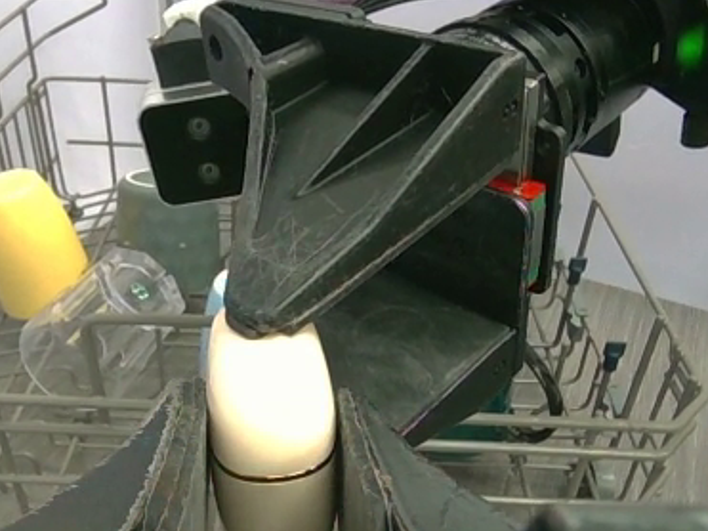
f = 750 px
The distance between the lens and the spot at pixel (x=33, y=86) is 70.9 cm.
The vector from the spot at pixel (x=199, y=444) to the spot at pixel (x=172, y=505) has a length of 2.5 cm.
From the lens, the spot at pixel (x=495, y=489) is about 52.3 cm away.
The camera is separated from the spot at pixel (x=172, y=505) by 8.6 cm.
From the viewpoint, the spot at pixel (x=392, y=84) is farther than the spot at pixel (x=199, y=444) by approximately 6.0 cm.
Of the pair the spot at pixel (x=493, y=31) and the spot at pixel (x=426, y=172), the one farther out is the spot at pixel (x=493, y=31).
